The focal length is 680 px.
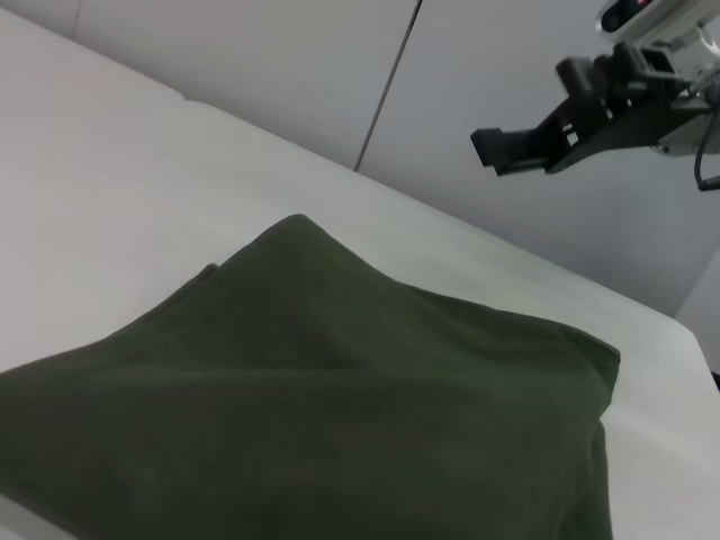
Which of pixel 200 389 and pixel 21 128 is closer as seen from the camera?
pixel 200 389

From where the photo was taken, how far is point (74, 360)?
0.30 m

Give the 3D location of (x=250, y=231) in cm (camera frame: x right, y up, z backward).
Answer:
(-7.6, 3.2, -50.9)

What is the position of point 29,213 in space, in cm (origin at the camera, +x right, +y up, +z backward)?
(-19.3, 3.7, -41.4)

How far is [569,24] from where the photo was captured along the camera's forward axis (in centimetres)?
69.6

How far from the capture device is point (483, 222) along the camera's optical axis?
2.580 feet

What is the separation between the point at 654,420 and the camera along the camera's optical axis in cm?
47.1

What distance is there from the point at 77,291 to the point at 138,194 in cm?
15.4

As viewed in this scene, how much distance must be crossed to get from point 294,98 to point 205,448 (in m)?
0.59

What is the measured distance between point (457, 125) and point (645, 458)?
442 millimetres

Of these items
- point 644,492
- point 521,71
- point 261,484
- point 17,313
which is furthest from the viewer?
point 521,71

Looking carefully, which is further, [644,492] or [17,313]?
[644,492]

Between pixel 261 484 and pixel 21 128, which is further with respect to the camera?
pixel 21 128

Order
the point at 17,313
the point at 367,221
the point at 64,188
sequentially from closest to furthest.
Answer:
the point at 17,313
the point at 64,188
the point at 367,221

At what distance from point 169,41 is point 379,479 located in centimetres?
68.1

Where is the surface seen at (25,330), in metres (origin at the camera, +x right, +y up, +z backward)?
(-0.149, -0.025, -0.315)

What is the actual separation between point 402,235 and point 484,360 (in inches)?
8.94

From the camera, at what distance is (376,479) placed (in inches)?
11.77

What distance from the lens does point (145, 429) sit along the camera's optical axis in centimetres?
27.9

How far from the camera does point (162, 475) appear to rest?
0.26 m

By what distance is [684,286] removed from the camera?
74.3cm

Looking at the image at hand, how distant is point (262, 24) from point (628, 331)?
0.51 metres

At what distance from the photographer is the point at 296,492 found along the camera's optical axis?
27.9cm
